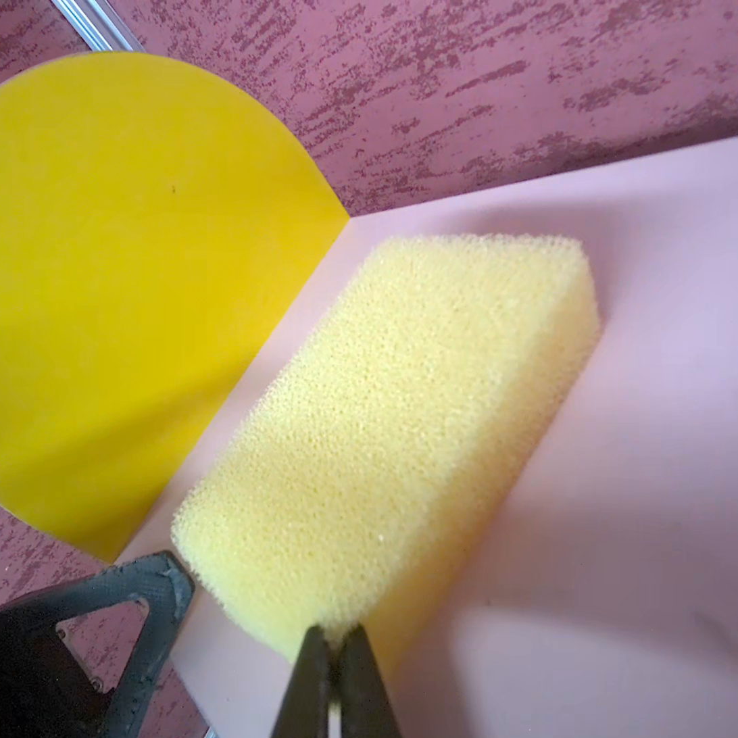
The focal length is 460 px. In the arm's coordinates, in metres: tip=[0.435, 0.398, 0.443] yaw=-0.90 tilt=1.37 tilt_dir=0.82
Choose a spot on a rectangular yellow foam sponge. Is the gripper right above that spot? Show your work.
Rectangular yellow foam sponge: pixel (330, 525)
Where the gripper would land: (368, 681)
Gap right in the picture ≈ 0.010 m (as if seen from straight overhead; perspective puts the point's pixel left of the landing spot)
Gap up in the picture ≈ 0.019 m
Picture right, in the arm's axes = (cos(yaw), sin(yaw)) = (cos(-0.90), sin(-0.90)) = (0.622, -0.783)
Picture up, in the arm's axes = (-sin(yaw), cos(yaw)) = (0.783, 0.622)
Move = gap right × picture right + gap up × picture up = 0.010 × (0.622, -0.783) + 0.019 × (0.783, 0.622) = (0.021, 0.004) m
New position = tip + move = (0.435, 0.398) + (0.021, 0.004) = (0.456, 0.402) m
Length of the move = √(0.021² + 0.004²) = 0.021 m
Lined up (within 0.02 m)? 0.021 ≥ 0.02, so no
